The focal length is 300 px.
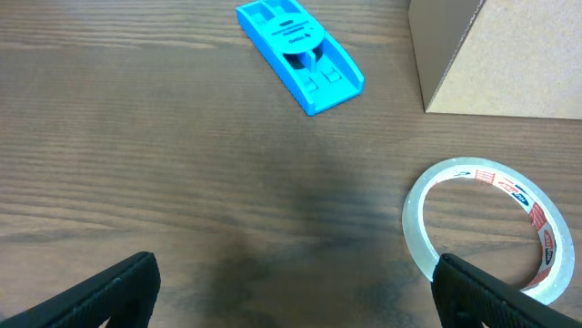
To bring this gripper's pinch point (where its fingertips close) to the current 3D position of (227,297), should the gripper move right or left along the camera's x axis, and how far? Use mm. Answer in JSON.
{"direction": "left", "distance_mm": 37}

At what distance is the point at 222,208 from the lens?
0.197 metres

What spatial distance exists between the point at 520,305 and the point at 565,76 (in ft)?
0.668

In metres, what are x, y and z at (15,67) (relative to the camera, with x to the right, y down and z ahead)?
(-0.264, -0.092, 0.278)

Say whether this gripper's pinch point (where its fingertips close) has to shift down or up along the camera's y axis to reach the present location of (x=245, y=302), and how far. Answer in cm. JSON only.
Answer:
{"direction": "down", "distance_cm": 4.5}

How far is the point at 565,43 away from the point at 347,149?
14.0 cm

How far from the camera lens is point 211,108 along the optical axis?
0.794 ft

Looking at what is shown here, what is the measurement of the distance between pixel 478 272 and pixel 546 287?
0.393 feet

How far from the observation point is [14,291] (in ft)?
0.575

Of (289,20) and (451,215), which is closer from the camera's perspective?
(451,215)

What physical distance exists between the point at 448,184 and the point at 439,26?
0.111 metres

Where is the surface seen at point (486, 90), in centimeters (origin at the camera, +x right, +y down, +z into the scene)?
(13.7, -5.2, 20.7)

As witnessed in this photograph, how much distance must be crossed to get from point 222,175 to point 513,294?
176mm

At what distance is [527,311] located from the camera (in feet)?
0.199

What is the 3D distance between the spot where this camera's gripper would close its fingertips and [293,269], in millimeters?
85

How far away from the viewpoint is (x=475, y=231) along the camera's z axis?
0.183 meters

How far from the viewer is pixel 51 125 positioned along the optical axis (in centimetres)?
24.0

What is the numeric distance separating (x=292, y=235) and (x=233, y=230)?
0.125 ft

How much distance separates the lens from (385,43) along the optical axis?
0.275 meters

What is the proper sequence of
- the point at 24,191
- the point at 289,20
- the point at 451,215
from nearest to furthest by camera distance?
the point at 451,215 < the point at 24,191 < the point at 289,20

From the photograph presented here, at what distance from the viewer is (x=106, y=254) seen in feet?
0.604

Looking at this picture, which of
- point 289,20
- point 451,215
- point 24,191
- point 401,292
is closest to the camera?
point 401,292

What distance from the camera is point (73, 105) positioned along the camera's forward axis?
0.250 meters

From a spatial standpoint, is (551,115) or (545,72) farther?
(551,115)

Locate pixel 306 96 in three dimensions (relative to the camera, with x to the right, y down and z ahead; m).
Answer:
(0.010, -0.051, 0.223)

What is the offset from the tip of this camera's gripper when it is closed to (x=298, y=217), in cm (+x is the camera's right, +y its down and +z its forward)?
(0.5, 0.0, 9.7)

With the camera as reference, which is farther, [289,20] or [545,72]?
[289,20]
